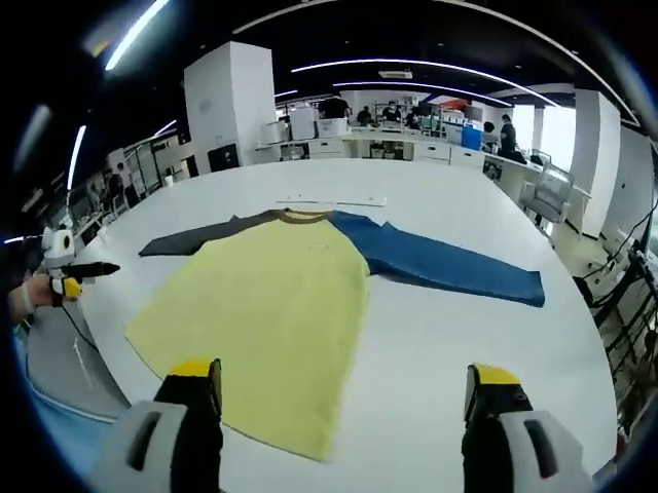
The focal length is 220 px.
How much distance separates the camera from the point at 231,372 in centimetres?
19.1

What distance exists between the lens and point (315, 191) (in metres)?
0.611

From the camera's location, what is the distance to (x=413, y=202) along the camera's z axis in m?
0.516

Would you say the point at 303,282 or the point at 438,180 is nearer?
the point at 303,282

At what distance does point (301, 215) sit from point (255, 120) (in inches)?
109.77

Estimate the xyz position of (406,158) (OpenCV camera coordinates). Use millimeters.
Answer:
(1427, -2241, 4164)

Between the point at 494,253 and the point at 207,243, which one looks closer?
the point at 494,253

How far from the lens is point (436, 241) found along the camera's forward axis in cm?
36.7

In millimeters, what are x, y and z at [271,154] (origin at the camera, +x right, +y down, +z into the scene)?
(-999, -1563, 2759)

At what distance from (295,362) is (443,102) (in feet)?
22.911

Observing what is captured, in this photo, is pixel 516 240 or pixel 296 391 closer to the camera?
pixel 296 391

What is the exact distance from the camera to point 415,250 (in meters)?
0.347

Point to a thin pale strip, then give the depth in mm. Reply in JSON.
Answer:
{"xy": [331, 200], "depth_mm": 544}

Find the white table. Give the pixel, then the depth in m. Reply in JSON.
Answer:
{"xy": [452, 339], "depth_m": 0.212}

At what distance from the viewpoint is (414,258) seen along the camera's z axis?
1.080ft

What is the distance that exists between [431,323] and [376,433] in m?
0.142

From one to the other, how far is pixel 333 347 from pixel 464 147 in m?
2.511

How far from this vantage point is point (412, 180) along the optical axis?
0.681 m

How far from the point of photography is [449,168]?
853 millimetres
